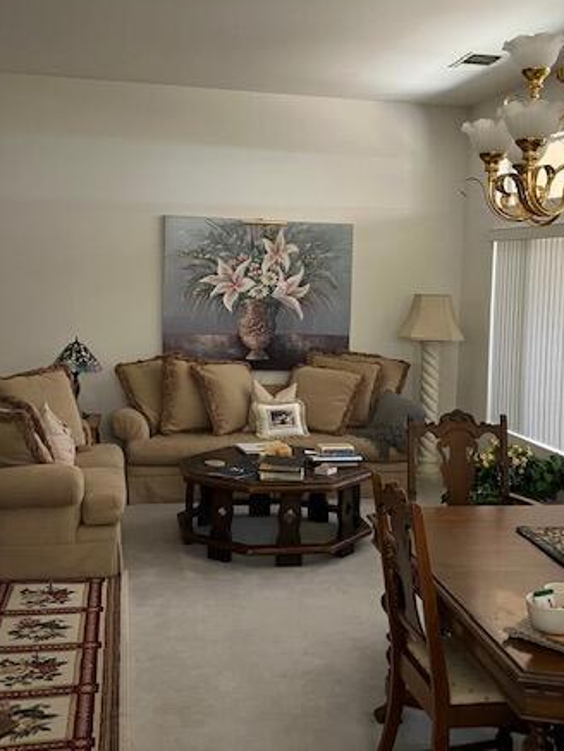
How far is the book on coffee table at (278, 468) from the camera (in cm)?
508.2
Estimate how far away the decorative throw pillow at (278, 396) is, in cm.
660.9
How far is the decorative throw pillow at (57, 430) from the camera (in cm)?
499.2
